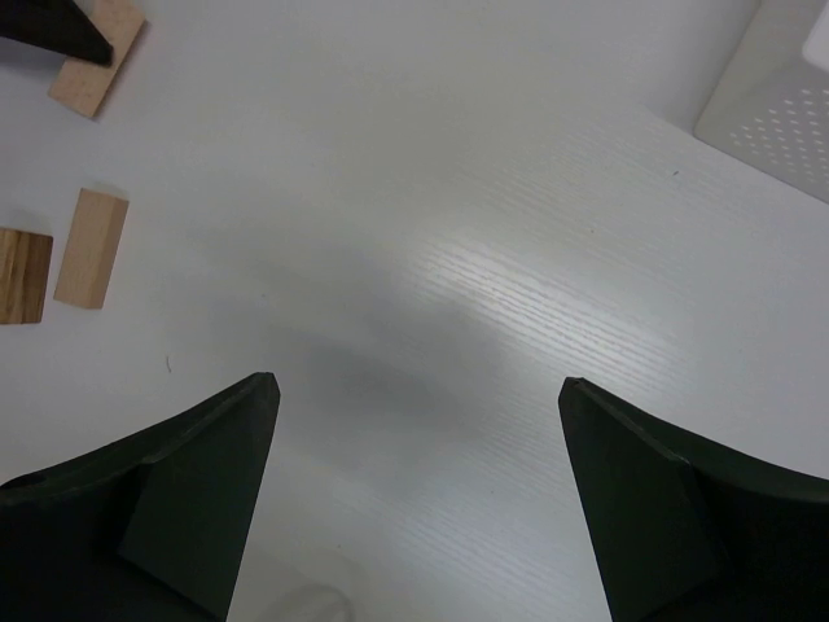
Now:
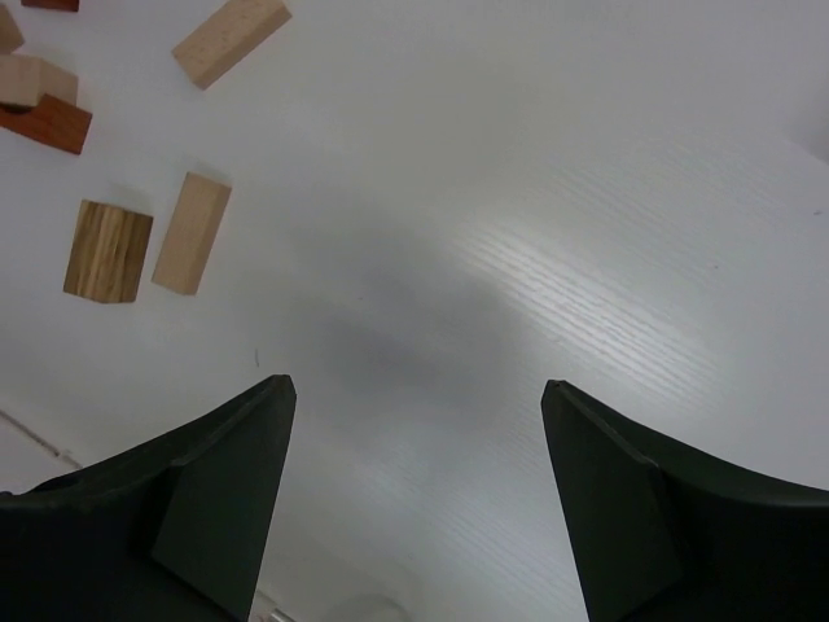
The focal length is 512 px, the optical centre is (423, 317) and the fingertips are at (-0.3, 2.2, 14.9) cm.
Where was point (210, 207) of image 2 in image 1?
[107, 221]
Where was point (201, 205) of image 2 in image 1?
[97, 219]
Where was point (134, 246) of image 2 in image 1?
[33, 267]
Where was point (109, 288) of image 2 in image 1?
[8, 309]
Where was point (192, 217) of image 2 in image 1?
[89, 231]
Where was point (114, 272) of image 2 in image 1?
[12, 293]
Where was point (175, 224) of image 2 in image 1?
[73, 241]
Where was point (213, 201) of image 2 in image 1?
[109, 215]
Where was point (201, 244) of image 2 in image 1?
[102, 257]
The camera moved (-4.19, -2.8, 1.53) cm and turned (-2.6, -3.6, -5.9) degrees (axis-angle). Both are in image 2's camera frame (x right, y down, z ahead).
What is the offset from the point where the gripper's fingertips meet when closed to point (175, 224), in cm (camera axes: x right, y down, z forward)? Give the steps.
Same point in image 1: (73, 241)
Lens distortion: too large to triangulate
Depth ≈ 32.1 cm
Right of the camera ≈ -15.7 cm
Down from the camera ≈ -5.9 cm
Offset = (right, down, depth) − fingertips = (-15.7, -5.9, 32.1) − (-0.3, 2.2, 14.9) = (-15.4, -8.1, 17.2) cm
Between the fingers? no
